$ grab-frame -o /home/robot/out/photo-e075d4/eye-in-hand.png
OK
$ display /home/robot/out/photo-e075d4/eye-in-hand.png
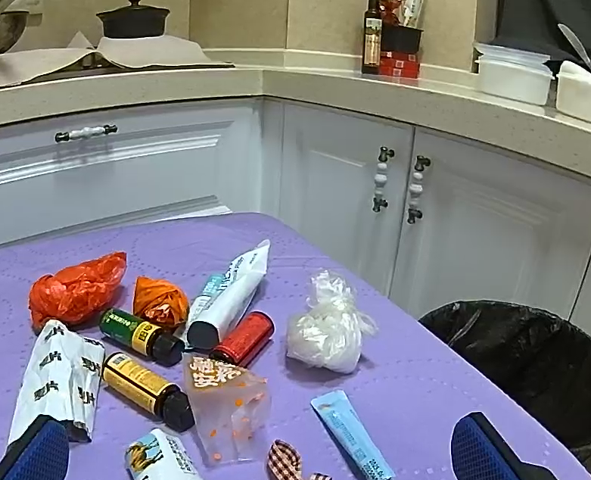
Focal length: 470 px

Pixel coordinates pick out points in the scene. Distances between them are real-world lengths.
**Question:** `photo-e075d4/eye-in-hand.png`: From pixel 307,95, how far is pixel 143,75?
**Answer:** 32.0cm.

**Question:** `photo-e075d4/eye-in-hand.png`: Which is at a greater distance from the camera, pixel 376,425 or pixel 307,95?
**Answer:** Pixel 307,95.

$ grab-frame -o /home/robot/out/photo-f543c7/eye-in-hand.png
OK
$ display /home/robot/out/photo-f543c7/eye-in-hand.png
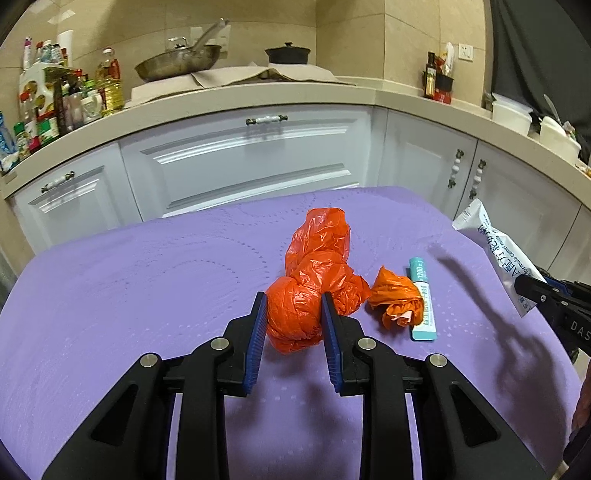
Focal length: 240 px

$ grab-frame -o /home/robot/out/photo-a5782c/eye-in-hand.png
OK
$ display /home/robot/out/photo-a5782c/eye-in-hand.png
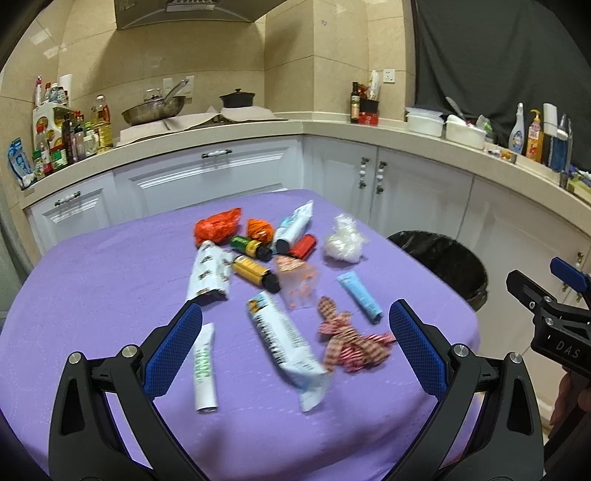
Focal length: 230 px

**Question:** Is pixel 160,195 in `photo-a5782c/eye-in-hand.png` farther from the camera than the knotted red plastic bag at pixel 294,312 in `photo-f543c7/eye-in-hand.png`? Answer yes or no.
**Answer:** Yes.

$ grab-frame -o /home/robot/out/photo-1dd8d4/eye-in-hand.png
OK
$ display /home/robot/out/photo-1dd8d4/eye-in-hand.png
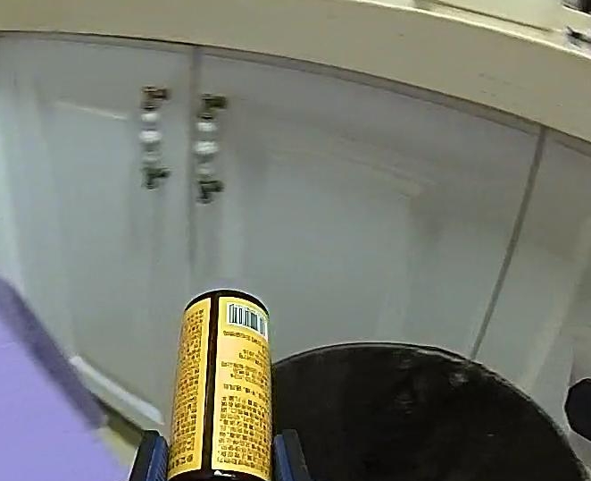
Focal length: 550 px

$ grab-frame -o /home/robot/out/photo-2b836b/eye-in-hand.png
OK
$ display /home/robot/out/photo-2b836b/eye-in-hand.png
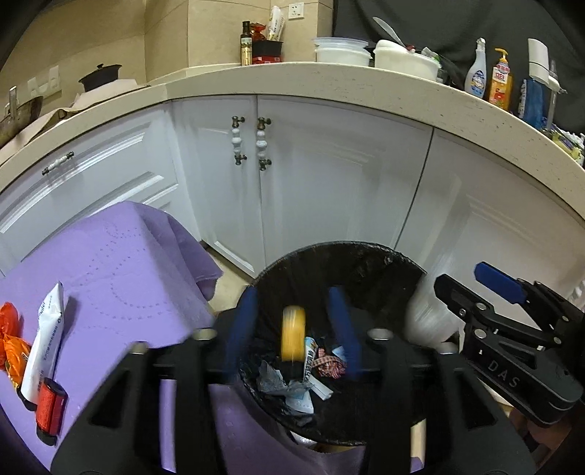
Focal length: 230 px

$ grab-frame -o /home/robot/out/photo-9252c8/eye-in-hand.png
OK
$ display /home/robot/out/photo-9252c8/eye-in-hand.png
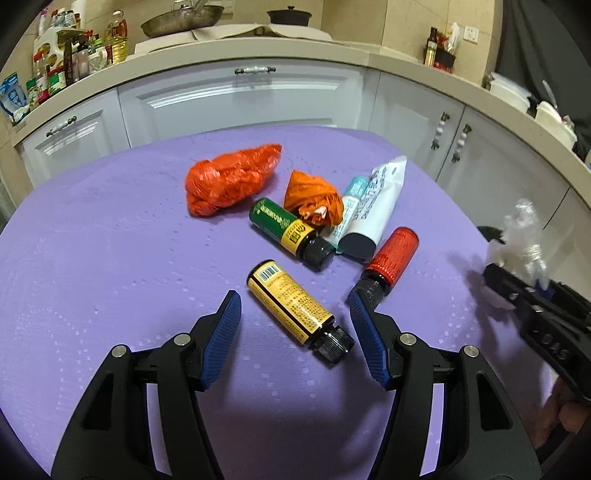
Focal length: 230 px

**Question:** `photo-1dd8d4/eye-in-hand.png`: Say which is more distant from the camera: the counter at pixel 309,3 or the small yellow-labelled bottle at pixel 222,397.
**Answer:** The counter.

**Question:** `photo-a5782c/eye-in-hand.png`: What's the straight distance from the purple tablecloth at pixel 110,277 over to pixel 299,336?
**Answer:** 30.7cm.

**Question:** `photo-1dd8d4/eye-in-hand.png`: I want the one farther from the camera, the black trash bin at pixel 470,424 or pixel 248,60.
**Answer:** Pixel 248,60.

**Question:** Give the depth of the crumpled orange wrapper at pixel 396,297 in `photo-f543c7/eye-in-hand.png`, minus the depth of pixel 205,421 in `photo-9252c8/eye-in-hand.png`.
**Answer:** 8.5cm.

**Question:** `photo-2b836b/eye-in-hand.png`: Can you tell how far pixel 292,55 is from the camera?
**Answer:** 77.1cm.

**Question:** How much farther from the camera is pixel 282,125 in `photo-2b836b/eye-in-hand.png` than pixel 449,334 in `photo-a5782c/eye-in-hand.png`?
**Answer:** 20.0cm.

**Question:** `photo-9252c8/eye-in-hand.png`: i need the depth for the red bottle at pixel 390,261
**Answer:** 14.1cm.

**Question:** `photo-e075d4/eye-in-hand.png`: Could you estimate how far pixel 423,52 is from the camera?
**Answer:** 128.9cm.

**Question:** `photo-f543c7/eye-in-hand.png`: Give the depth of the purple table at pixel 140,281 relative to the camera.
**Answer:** 21.9cm.

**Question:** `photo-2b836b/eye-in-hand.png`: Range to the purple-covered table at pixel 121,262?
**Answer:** 18.8cm.

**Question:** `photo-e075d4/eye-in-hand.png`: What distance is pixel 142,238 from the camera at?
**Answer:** 51.0cm.

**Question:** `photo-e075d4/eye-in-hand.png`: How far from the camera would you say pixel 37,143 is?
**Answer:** 72.4cm.

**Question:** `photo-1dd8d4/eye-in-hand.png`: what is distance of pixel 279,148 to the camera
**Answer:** 53.0cm.

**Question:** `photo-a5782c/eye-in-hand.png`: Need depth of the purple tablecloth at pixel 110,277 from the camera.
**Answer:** 26.9cm.

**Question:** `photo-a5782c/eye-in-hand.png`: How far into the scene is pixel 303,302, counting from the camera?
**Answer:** 25.6cm.

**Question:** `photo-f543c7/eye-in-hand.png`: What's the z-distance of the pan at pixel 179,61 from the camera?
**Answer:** 49.9cm.

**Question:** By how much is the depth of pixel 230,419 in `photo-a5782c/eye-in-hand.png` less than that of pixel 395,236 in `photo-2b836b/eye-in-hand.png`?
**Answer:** 25.0cm.

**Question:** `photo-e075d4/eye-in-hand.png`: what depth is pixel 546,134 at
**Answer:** 55.8cm.

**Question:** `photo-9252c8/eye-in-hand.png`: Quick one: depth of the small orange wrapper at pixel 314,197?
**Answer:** 16.1cm.

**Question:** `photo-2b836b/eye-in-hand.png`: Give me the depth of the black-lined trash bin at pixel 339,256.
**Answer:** 33.2cm.

